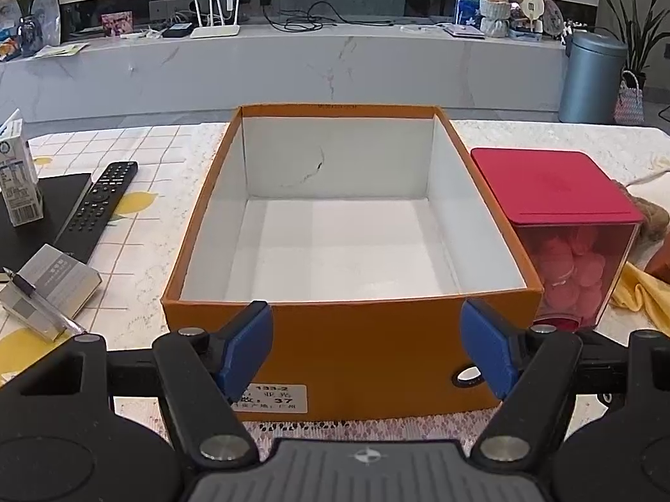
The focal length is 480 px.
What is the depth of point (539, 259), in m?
0.341
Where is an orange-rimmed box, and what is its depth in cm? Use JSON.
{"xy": [362, 220], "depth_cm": 51.2}
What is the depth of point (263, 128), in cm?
49.6
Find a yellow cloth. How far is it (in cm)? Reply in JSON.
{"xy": [639, 292], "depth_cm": 39.8}
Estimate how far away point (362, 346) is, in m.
0.261
